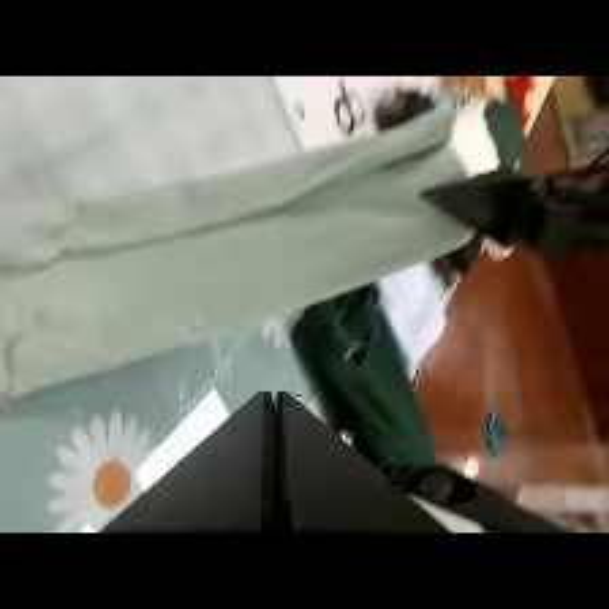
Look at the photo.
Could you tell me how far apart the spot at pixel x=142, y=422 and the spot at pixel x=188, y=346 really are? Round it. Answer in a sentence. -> The straight-line distance between the spot at pixel x=142, y=422 and the spot at pixel x=188, y=346 is 4 inches.
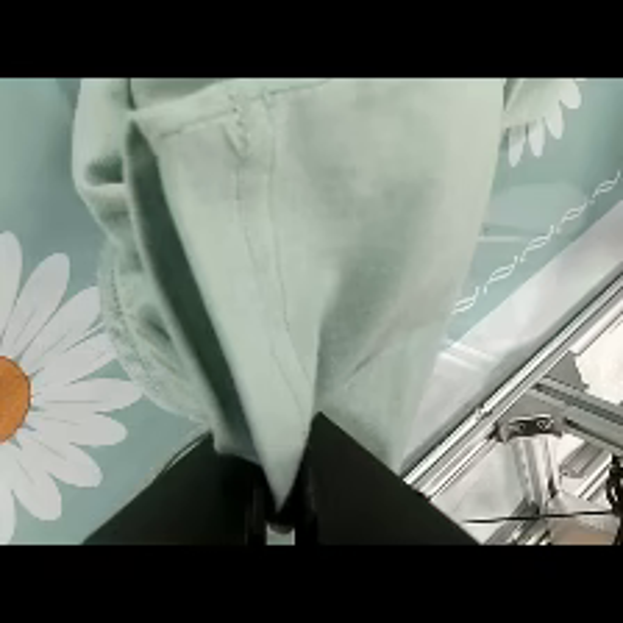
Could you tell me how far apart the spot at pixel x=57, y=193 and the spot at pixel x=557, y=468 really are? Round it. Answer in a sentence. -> The straight-line distance between the spot at pixel x=57, y=193 and the spot at pixel x=557, y=468 is 16 inches.
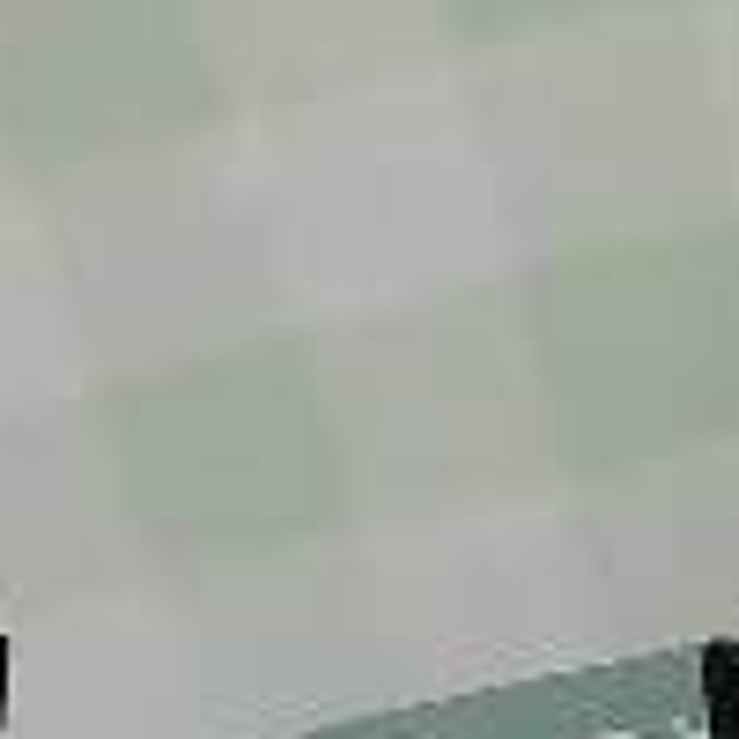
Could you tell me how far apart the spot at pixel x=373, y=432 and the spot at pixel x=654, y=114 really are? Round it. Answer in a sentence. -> The straight-line distance between the spot at pixel x=373, y=432 and the spot at pixel x=654, y=114 is 3 inches.
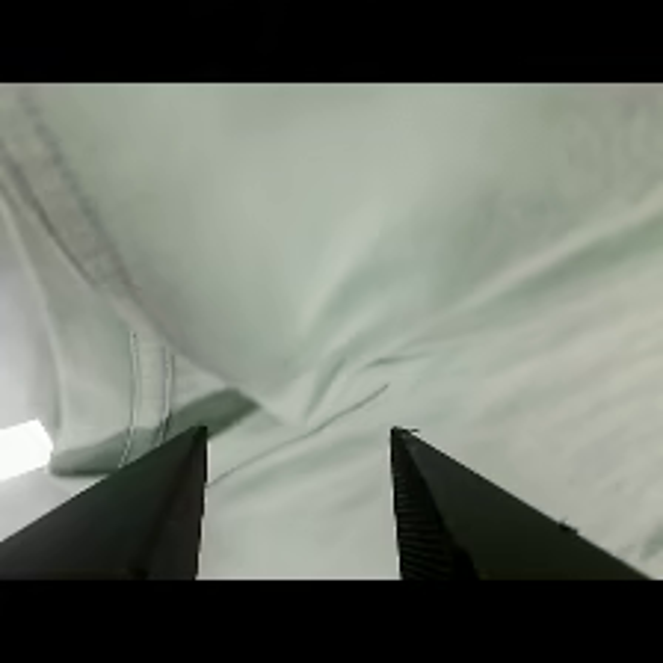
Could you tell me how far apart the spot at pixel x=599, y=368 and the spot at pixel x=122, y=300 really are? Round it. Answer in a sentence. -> The straight-line distance between the spot at pixel x=599, y=368 and the spot at pixel x=122, y=300 is 7 inches.
